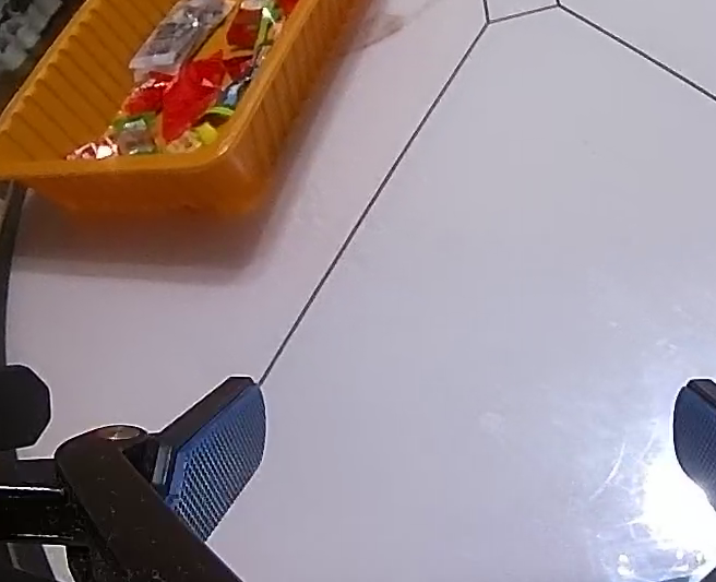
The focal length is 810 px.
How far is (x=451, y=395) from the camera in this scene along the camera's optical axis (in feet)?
1.12

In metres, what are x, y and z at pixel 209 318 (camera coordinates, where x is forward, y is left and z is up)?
(0.421, 0.078, -0.015)

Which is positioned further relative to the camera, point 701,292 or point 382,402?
point 382,402

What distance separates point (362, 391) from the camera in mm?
361

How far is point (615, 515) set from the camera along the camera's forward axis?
0.29m

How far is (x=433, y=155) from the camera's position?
16.87 inches

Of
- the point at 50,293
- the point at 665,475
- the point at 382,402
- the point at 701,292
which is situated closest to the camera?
the point at 665,475

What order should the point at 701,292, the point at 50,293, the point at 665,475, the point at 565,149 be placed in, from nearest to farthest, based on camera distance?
the point at 665,475 → the point at 701,292 → the point at 565,149 → the point at 50,293

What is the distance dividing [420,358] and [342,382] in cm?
3.7

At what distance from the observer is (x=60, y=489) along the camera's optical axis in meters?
0.09

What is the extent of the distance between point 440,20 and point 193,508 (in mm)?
447

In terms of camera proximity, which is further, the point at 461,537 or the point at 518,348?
the point at 518,348

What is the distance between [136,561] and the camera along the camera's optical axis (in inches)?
2.82

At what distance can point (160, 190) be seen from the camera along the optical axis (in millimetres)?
441

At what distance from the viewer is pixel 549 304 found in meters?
0.35

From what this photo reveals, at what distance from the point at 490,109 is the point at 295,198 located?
0.12m

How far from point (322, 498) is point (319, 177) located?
18.9cm

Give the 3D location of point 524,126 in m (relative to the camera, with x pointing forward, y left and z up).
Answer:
(0.418, -0.087, 0.087)

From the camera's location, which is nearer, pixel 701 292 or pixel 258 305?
pixel 701 292

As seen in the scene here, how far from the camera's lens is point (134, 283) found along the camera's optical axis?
1.505 feet

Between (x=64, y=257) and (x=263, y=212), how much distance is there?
5.67 inches

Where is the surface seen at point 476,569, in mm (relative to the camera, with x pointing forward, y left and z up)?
(295, -42, -106)

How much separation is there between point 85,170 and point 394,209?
0.17m
